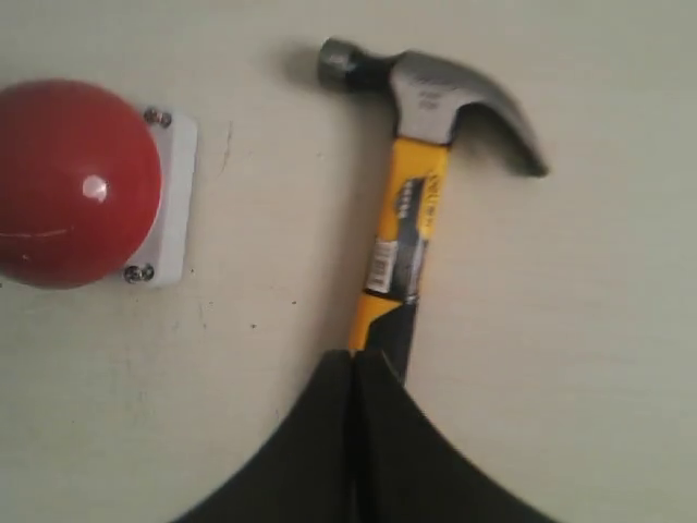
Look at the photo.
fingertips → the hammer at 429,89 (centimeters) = 15.0
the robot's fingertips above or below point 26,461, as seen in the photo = above
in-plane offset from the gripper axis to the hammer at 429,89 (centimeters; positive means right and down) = 3.5, -5.4
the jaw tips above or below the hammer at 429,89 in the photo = below
